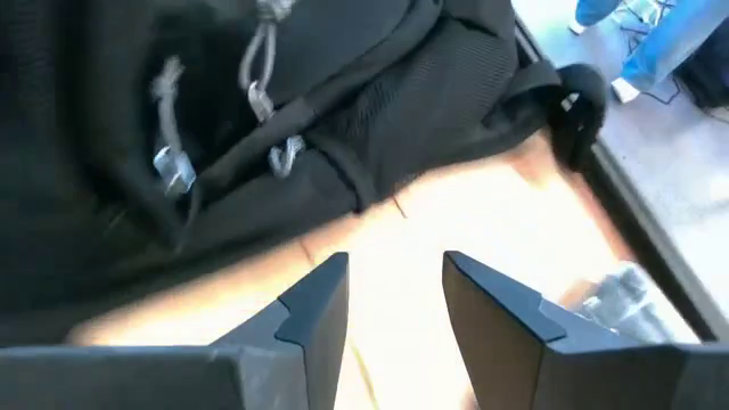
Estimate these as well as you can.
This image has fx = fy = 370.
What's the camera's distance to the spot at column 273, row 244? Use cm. roughly 18.9 cm
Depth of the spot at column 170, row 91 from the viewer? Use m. roughly 0.154 m
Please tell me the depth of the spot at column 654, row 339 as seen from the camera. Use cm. roughly 22.2 cm
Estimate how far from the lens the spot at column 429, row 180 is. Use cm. roughly 24.7 cm
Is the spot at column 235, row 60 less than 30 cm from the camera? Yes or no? yes
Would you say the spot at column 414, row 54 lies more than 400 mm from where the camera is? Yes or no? no
